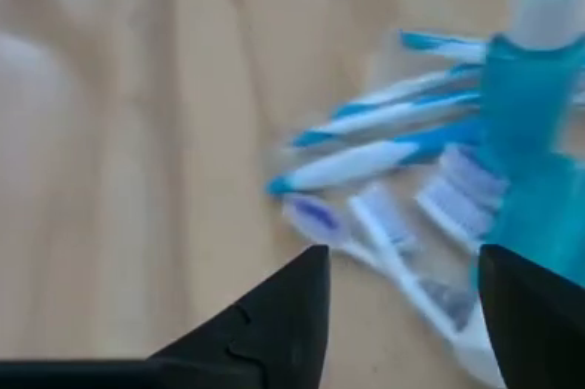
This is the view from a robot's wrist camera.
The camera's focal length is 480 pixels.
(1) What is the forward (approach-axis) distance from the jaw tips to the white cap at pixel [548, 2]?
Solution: 5.3 cm
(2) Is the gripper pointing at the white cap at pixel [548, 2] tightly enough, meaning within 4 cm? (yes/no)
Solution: No
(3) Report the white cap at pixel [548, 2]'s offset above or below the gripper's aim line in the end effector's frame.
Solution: Up 5.6 cm
